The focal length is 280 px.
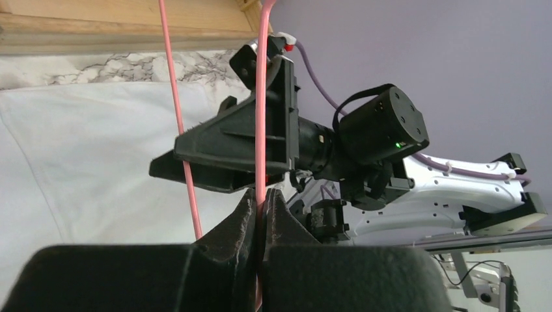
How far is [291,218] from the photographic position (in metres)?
0.101

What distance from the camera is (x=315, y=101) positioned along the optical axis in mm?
817

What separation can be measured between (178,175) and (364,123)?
0.169 meters

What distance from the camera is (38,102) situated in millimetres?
307

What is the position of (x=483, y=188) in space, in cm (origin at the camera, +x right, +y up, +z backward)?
(26.6, -3.8, -36.3)

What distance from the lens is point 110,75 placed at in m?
0.387

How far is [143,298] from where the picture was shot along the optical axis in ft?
0.099

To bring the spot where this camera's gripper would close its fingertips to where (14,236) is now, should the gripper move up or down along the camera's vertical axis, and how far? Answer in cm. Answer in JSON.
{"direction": "down", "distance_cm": 5.4}

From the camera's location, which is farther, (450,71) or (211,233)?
(450,71)

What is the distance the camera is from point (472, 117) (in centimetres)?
65.8

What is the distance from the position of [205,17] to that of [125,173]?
0.386 metres

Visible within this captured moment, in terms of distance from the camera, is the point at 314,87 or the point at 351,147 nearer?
the point at 351,147

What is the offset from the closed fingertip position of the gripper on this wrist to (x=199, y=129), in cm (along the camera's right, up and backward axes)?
(-4.6, 3.9, -4.1)

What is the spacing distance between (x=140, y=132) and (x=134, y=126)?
0.43 inches

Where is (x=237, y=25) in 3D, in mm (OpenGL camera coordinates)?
(-100, 328, -684)

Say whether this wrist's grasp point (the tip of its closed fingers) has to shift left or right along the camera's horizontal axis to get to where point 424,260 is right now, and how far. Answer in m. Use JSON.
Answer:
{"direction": "right", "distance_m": 0.025}

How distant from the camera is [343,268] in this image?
32 millimetres

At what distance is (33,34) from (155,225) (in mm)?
251

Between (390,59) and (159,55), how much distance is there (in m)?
0.538

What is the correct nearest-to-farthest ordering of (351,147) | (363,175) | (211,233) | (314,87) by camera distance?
1. (211,233)
2. (351,147)
3. (363,175)
4. (314,87)

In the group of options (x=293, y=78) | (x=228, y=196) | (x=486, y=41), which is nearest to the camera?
(x=293, y=78)

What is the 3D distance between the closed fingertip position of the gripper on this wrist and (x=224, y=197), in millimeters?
365

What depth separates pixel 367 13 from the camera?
2.266 ft

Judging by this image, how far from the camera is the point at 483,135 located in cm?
65.9

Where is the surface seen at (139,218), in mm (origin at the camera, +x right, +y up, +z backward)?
(-181, -77, -364)

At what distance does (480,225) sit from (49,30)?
60.7cm

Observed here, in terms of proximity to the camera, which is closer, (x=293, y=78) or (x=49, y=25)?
(x=293, y=78)
